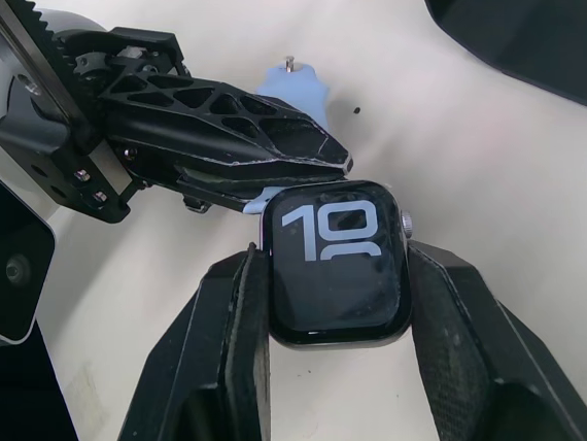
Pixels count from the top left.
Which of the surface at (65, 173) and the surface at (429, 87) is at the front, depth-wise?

the surface at (65, 173)

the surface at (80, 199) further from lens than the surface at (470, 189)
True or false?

false

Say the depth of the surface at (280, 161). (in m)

0.099 meters

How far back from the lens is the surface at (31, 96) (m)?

0.101 meters

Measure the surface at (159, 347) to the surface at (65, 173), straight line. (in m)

0.066 meters

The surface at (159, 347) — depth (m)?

0.064 meters

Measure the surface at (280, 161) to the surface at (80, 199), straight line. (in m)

0.060 meters

